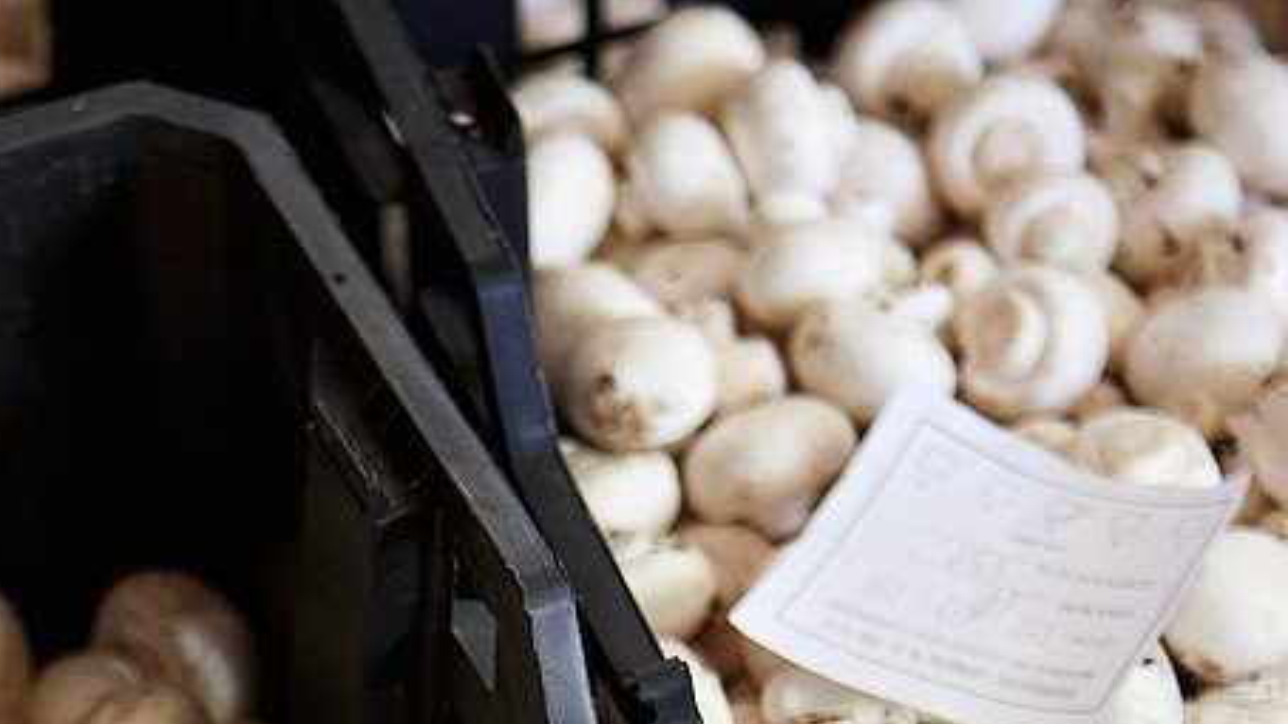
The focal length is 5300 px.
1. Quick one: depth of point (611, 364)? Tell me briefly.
Point (611, 364) lies at roughly 45.9 inches from the camera.
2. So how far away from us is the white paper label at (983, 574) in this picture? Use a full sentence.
By my estimate, the white paper label at (983, 574) is 44.5 inches from the camera.
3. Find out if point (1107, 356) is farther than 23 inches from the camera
yes
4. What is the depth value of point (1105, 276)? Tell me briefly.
The distance between the lens and point (1105, 276) is 47.8 inches.
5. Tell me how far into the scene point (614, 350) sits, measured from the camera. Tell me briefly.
The depth of point (614, 350) is 45.9 inches.
